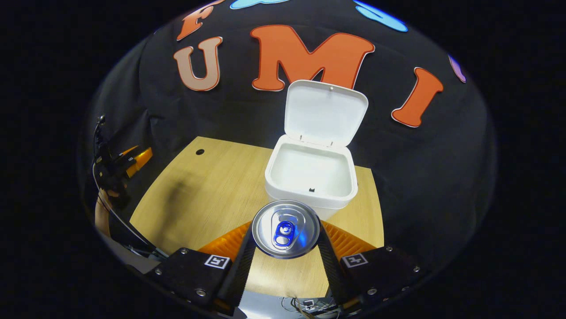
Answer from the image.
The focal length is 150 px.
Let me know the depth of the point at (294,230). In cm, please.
11 centimeters
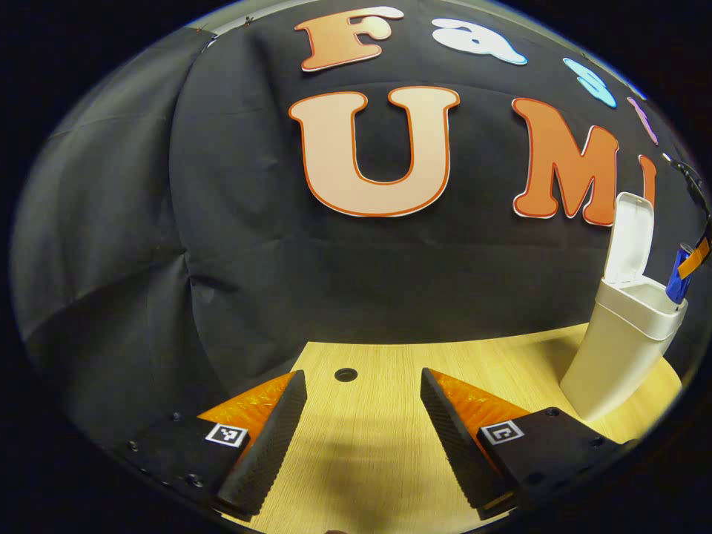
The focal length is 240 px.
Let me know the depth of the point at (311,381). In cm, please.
53 centimeters
